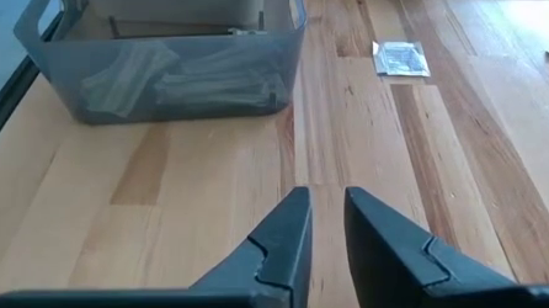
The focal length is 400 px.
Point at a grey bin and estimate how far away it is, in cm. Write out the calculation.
Location: (170, 48)
Endpoints: (19, 40), (302, 36)
Span in pixels = √((302 − 19)² + (40 − 36)²) = 283 px
True span ≈ 18.7 cm
Distance from the camera = focal length × true span ÷ span in pixels = 400 × 18.7 ÷ 283 = 26.4 cm
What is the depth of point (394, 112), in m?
0.34
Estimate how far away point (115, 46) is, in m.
0.26
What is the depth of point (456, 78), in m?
0.37
